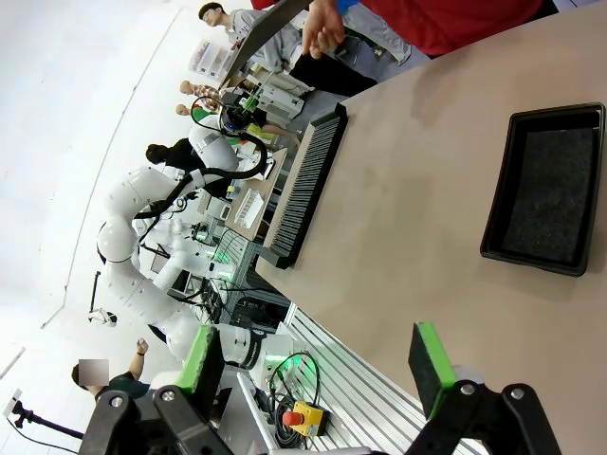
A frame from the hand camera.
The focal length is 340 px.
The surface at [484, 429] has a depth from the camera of 90 mm.
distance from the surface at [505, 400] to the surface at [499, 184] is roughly 337 mm
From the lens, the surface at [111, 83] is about 4071 mm away.
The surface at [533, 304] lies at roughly 298 mm from the camera.
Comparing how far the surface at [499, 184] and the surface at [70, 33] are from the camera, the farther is the surface at [70, 33].
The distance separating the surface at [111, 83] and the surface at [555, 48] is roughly 5268 mm.
